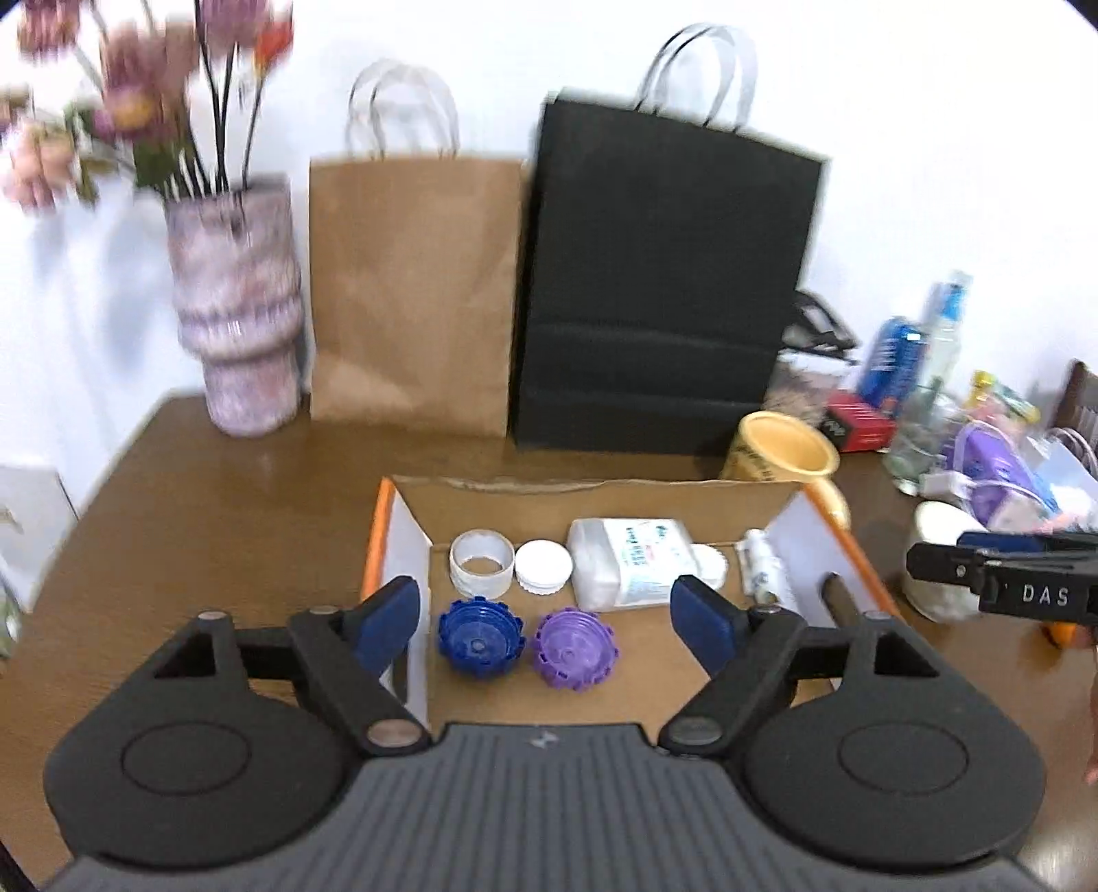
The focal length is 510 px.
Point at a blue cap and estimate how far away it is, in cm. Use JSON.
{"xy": [480, 638], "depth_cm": 30.0}
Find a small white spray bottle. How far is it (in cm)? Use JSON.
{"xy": [760, 569], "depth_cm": 37.0}
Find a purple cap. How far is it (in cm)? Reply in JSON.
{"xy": [573, 649], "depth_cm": 30.1}
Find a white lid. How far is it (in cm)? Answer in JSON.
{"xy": [543, 567], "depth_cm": 35.8}
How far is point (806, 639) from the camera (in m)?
0.087
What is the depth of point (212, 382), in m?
0.433
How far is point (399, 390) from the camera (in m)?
0.492
